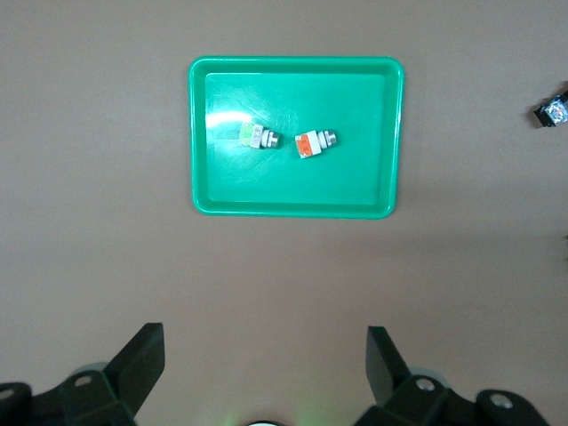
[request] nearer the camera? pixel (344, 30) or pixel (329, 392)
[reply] Pixel (344, 30).
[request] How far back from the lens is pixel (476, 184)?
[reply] 22.7 in.
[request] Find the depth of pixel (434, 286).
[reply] 24.1 in.
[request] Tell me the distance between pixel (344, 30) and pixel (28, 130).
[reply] 22.0 in.
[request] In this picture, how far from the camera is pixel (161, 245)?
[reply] 24.6 in.
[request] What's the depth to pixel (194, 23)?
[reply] 21.8 in.
